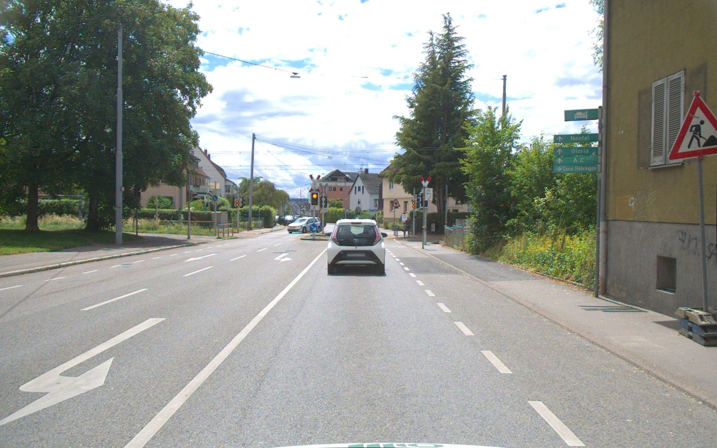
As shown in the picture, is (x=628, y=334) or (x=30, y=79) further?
(x=30, y=79)

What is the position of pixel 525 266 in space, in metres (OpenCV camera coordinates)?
(4.68, 1.28, 17.49)

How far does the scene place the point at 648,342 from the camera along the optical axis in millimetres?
7502

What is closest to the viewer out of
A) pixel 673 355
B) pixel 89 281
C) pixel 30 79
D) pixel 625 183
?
pixel 673 355

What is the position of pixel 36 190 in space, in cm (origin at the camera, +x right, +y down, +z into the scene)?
(-1782, -157, 3281)

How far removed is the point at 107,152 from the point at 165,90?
4366 millimetres

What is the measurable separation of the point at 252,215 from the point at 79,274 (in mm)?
63156

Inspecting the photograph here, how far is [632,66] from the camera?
35.1 feet

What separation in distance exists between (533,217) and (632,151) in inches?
387

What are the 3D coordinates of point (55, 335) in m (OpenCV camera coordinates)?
(-3.99, 1.42, 7.77)

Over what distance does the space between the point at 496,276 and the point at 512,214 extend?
9.69m

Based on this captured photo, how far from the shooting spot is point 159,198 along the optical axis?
75291 millimetres

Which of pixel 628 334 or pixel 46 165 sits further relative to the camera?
pixel 46 165

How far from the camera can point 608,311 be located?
991 centimetres

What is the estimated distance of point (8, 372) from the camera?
5907mm

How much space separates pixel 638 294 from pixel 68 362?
8.84m

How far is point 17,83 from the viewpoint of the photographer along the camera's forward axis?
29.4 meters

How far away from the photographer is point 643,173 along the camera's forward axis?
33.6 feet

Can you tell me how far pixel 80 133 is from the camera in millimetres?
33715

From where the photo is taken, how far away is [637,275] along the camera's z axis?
10.5 metres

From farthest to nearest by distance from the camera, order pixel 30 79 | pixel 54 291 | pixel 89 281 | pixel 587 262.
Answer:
pixel 30 79 → pixel 89 281 → pixel 587 262 → pixel 54 291

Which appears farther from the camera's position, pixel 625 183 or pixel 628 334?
pixel 625 183

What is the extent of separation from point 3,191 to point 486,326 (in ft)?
117
